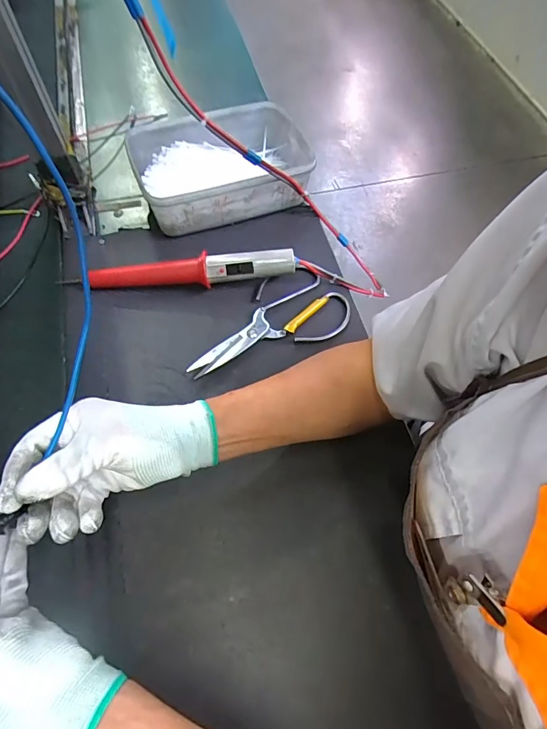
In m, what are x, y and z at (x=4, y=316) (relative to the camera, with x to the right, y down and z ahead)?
(-0.318, -0.057, 0.493)

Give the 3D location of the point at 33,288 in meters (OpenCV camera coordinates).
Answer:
(-0.290, -0.091, 0.503)

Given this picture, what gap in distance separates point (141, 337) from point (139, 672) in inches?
12.48

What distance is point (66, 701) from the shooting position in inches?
9.27

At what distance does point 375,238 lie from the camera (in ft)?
5.501

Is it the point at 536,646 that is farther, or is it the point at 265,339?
the point at 265,339

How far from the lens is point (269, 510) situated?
40.1cm

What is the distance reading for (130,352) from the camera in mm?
472

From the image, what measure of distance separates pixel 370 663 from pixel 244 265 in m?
0.412

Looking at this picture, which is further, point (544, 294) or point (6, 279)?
point (6, 279)

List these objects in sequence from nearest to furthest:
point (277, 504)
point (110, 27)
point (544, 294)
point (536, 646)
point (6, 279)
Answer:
point (536, 646) < point (544, 294) < point (277, 504) < point (6, 279) < point (110, 27)

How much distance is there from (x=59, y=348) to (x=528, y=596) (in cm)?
47.0

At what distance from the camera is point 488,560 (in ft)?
0.791

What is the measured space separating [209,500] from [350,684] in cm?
19.2

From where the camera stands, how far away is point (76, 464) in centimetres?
29.9

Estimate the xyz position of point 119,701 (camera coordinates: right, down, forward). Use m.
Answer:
(-0.093, 0.203, 0.251)

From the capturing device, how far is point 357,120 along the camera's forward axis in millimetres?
2476

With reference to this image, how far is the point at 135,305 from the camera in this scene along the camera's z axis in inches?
19.66

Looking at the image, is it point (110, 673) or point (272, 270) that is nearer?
point (110, 673)

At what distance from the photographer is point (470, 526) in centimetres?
24.2

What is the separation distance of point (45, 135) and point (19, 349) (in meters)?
0.242

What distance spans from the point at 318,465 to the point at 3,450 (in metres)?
0.320

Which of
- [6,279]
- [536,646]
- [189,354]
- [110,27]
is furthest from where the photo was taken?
[110,27]
